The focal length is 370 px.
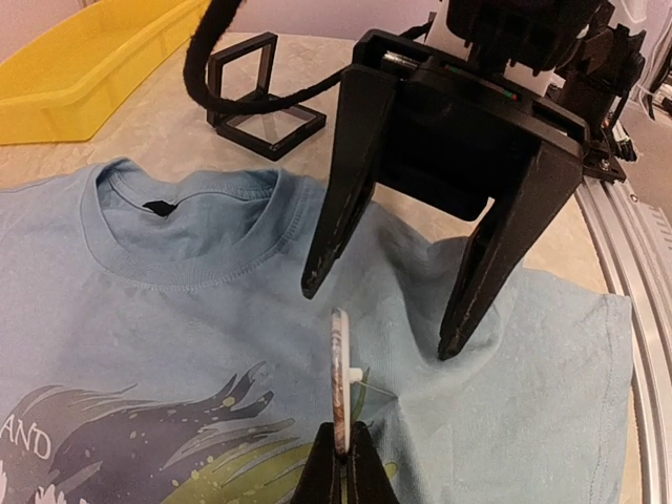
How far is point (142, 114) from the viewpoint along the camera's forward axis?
12.45 inches

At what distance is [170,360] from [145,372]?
0.01 m

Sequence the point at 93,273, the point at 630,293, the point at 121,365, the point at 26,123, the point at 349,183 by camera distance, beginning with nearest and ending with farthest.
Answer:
the point at 349,183, the point at 121,365, the point at 93,273, the point at 630,293, the point at 26,123

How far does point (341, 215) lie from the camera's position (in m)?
0.12

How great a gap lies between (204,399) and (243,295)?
0.06 meters

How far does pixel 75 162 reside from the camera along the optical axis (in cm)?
26.9

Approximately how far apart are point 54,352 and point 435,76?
9.24 inches

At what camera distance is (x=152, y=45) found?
34.9 cm

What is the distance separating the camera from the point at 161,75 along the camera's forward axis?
37.1 cm

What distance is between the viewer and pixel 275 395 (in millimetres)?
168

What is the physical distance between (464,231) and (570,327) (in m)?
0.10

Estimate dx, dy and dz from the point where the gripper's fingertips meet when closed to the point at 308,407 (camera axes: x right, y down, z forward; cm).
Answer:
(-1.5, 2.3, 7.1)

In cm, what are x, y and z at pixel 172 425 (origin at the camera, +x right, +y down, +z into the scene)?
(-7.9, 8.3, 15.3)

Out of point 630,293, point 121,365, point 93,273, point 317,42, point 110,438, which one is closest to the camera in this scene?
point 110,438

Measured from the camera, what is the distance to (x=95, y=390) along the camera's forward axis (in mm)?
157

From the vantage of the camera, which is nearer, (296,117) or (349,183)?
(349,183)

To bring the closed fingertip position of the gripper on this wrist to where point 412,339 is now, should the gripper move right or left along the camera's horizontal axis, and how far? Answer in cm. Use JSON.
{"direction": "right", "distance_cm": 3.6}

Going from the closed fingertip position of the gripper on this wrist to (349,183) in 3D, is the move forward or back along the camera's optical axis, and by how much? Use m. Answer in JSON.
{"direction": "forward", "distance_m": 0.025}

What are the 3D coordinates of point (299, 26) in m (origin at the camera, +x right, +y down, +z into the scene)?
(-0.060, -0.361, 0.518)

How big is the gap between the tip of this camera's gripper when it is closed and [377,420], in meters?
0.07

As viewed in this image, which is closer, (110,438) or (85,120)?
(110,438)

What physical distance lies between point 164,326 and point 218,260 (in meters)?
0.05

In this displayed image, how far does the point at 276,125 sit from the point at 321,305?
181 millimetres

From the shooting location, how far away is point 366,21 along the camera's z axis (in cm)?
49.7

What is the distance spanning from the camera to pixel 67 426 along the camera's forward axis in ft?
0.47

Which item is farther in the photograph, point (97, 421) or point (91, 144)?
point (91, 144)

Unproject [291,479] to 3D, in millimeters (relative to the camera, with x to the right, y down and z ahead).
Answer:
(-20, 100, 142)
